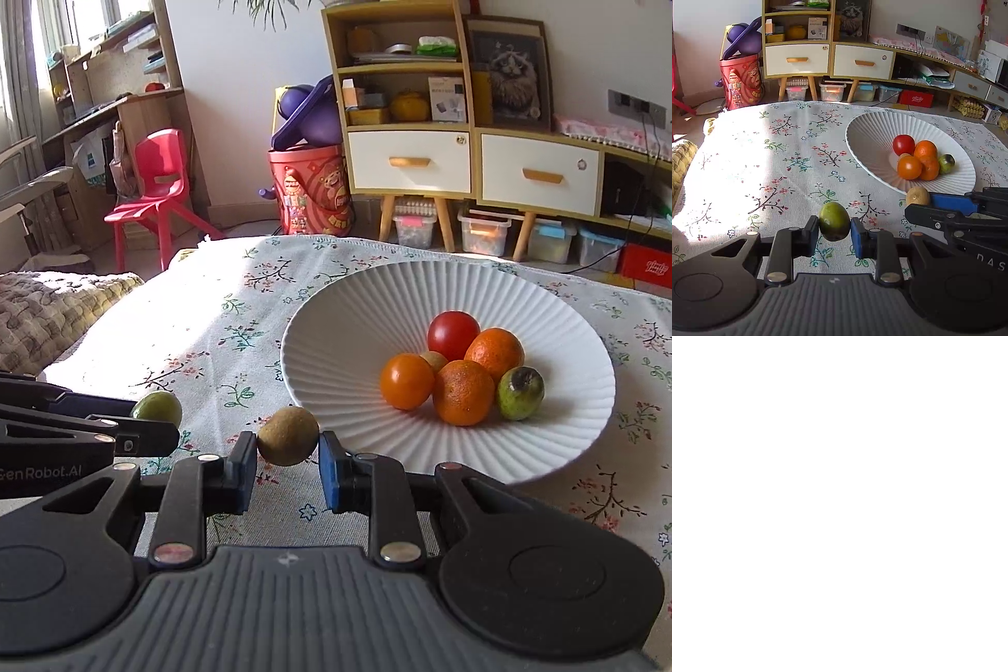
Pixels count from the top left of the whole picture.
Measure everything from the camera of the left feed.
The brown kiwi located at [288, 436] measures 2.4 cm across.
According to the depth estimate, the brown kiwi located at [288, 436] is 13.5 cm from the camera.
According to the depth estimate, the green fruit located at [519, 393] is 16.9 cm from the camera.
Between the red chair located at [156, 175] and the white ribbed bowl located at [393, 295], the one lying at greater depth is the red chair.
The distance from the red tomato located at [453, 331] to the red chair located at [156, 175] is 149.2 cm.
